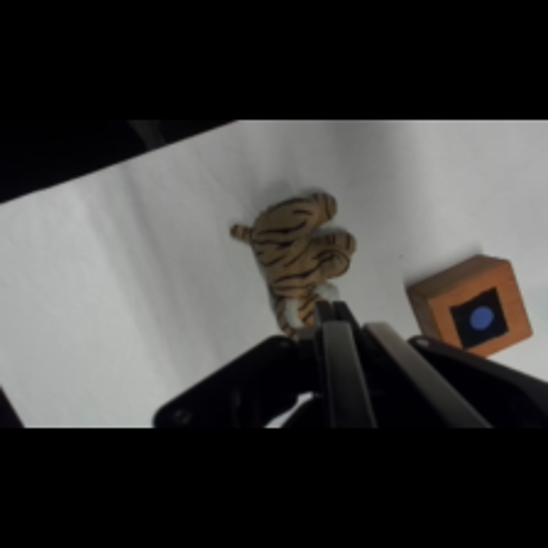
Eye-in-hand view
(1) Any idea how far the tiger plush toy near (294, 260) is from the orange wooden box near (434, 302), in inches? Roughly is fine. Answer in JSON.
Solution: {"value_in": 6}
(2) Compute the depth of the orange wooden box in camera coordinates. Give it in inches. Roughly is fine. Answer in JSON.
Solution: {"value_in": 11}
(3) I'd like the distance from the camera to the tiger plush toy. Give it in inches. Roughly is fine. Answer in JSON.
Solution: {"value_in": 10}
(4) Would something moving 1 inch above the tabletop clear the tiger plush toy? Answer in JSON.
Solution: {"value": false}
